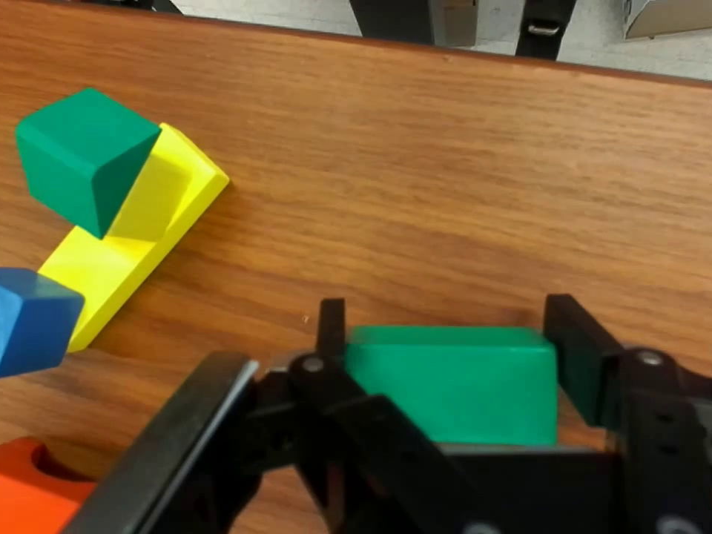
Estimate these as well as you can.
Input: How far is it from the spot at 38,439 over to the spot at 95,56 (meters)? Just the number.
Output: 0.165
Input: Check: the spot at 382,108 nearer than 0.31 metres to camera? (yes/no)
Output: yes
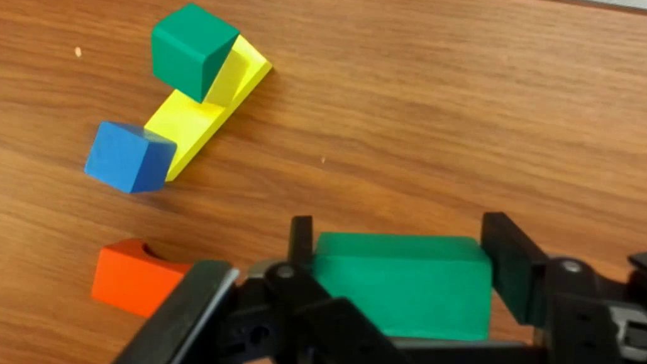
Input: How far is it from the spot at 319,162 over to the spot at 398,317 (meters)? Just the number.
Output: 0.126
Input: Check: the spot at 358,110 nearer than 0.4 metres to camera? (yes/no)
Output: yes
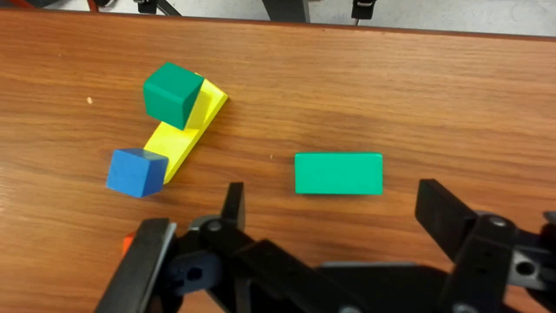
Input: How far is it from the spot at 362,135 over to the spot at 511,85 (meters)? Just the number.
Output: 0.117
Input: Check: the spot at 511,85 nearer than 0.1 metres to camera? (yes/no)
Output: no
